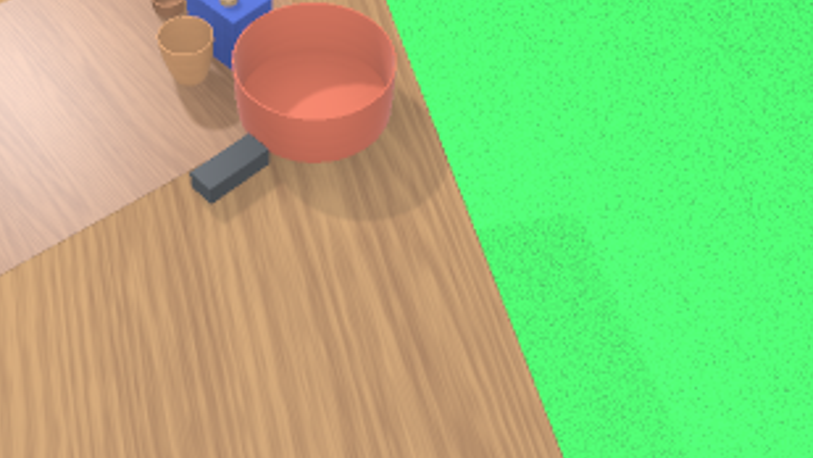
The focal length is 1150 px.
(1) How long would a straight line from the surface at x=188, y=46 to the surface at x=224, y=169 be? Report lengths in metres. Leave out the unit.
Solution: 0.164
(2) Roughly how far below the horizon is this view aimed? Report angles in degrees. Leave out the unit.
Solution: 53
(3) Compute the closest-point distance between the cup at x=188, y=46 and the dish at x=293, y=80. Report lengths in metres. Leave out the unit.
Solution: 0.026
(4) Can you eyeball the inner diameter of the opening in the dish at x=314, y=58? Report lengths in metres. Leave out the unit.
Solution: 0.146
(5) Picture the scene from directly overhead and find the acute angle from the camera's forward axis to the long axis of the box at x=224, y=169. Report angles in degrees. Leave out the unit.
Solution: 40
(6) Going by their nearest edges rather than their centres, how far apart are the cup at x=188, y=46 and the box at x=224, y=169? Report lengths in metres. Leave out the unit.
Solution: 0.088
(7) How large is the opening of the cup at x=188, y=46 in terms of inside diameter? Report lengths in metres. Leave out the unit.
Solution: 0.050
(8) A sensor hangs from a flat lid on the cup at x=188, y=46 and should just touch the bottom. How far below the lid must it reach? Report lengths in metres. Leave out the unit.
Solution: 0.042
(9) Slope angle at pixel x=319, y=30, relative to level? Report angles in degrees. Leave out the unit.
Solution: 88
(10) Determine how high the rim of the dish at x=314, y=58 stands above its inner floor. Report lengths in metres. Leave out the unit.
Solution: 0.058
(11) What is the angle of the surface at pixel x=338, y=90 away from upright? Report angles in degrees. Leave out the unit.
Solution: 90
